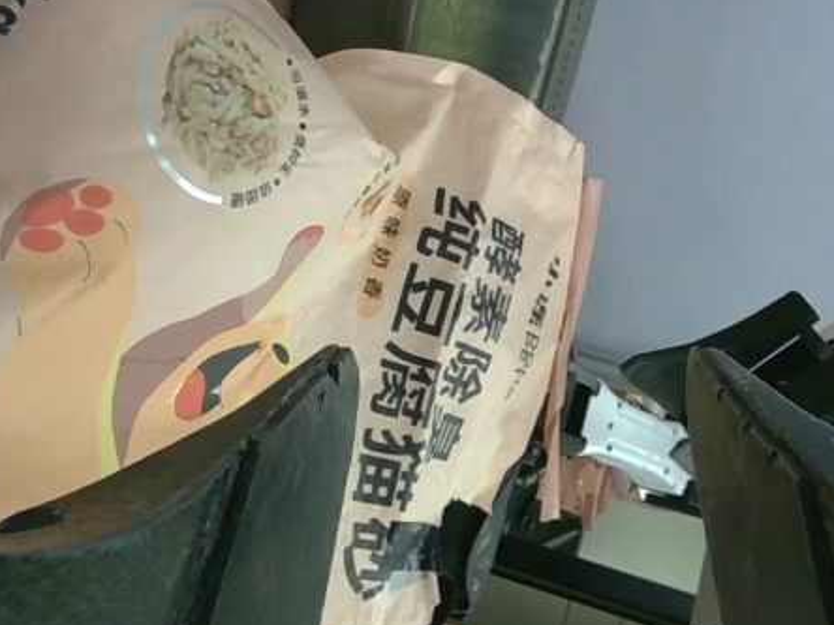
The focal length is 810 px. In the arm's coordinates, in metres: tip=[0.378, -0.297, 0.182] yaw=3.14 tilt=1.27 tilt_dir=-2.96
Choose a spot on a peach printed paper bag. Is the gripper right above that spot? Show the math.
Peach printed paper bag: pixel (106, 205)
Where the gripper would land: (17, 245)
Offset right in the picture ≈ 0.019 m
Offset up in the picture ≈ -0.001 m
Picture right, in the arm's axes = (cos(yaw), sin(yaw)) = (cos(3.14), sin(3.14)) = (-1.000, 0.002)
Picture up, in the arm's axes = (-sin(yaw), cos(yaw)) = (-0.002, -1.000)
Move = offset right × picture right + offset up × picture up = 0.019 × (-1.000, 0.002) + (-0.001) × (-0.002, -1.000) = (-0.019, 0.001) m
New position = tip + move = (0.378, -0.297) + (-0.019, 0.001) = (0.359, -0.296) m
Length of the move = √((-0.019)² + 0.001²) = 0.019 m
Lined up (within 0.02 m)? 0.019 < 0.02, so yes
